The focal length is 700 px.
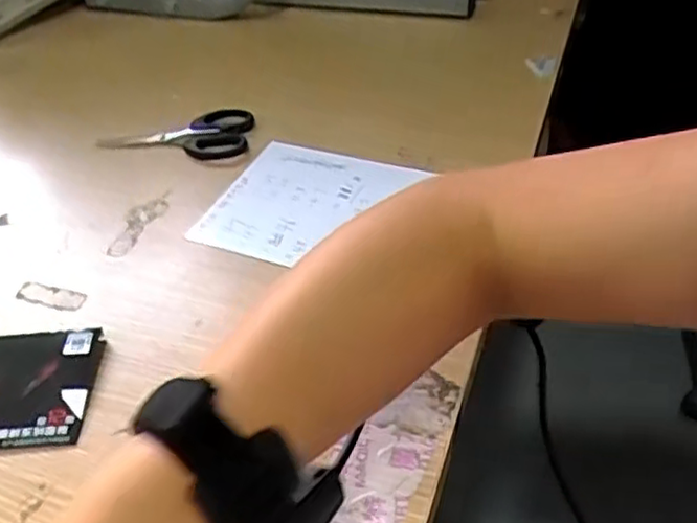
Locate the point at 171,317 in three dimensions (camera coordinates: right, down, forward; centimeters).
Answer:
(-11.4, 3.6, 44.8)

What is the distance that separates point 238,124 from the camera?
23.48 inches

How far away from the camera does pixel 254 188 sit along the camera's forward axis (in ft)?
1.76

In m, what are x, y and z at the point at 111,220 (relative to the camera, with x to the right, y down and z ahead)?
(-0.176, -0.031, 0.517)

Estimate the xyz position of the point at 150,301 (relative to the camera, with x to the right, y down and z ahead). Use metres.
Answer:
(-0.131, 0.027, 0.460)

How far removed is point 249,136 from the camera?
0.59 metres

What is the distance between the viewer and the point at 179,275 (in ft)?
1.55

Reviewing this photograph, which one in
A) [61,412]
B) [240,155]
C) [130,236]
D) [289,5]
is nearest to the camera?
[61,412]

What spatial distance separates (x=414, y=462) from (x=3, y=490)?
214mm

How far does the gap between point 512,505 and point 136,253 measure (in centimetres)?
83.4

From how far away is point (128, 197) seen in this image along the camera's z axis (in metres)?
0.54

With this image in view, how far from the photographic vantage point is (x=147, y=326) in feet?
1.45

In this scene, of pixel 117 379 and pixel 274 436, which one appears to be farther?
pixel 117 379

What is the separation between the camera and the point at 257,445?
229mm

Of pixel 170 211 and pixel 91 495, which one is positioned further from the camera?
pixel 170 211

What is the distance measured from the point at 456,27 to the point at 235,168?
0.35 meters

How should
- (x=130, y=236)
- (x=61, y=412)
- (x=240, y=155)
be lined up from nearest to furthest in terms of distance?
(x=61, y=412) < (x=130, y=236) < (x=240, y=155)

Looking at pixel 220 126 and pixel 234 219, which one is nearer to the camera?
pixel 234 219

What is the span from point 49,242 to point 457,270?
0.36 meters

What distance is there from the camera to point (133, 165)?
22.36 inches

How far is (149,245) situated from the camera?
0.50m

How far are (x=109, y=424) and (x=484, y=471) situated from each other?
854 mm

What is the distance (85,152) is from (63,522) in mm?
442
